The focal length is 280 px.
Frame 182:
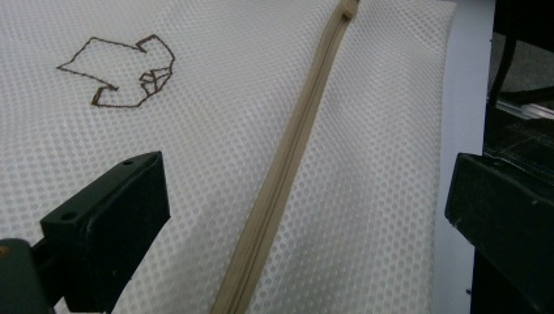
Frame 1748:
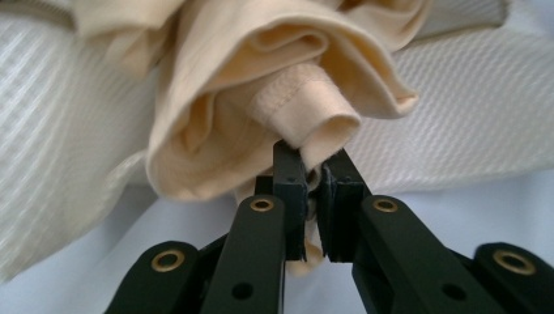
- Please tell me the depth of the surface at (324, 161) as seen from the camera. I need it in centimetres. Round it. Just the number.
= 9
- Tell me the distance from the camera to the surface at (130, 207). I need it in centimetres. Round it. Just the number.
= 13
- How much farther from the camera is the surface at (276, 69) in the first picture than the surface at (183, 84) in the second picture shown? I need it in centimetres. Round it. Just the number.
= 11
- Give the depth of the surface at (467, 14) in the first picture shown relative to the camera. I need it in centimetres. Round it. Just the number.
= 23
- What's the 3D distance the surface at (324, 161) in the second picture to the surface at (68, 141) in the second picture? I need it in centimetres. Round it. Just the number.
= 8
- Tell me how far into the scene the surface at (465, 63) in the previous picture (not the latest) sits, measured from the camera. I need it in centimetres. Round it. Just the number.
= 21
